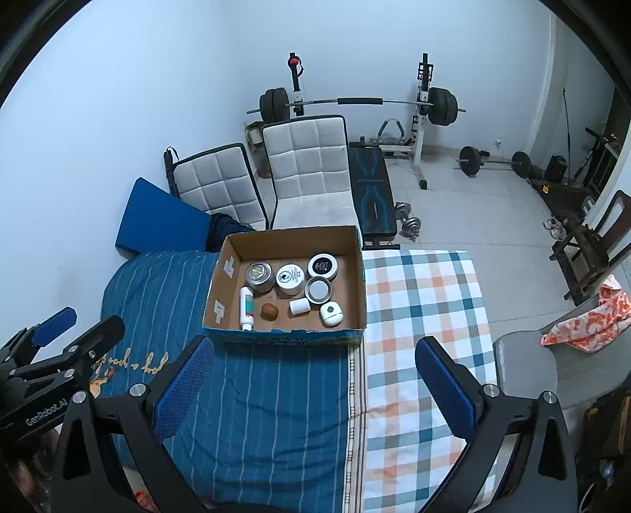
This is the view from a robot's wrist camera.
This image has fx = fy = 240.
Depth of the spot at pixel (508, 169) from the viewer? No need to be exact.

188 centimetres

Depth of the spot at pixel (325, 220) from the viewer? No need to be exact.

115 centimetres

Depth of the spot at pixel (388, 111) from the viewer? No need to be exact.

173 centimetres

Depth of the spot at pixel (332, 465) from the viewer? No need to be exact.

37 centimetres

Depth of the spot at pixel (375, 180) from the viewer? No need to be exact.

164 centimetres

Depth of the spot at pixel (381, 115) from the viewer? No need to be exact.

177 centimetres

What is the distance between the camera and the spot at pixel (197, 217)? No need to be exact.

100 centimetres

How far apart are the spot at pixel (388, 111) and the spot at pixel (375, 180) in real space, point to point? No need to be exact.

76 centimetres

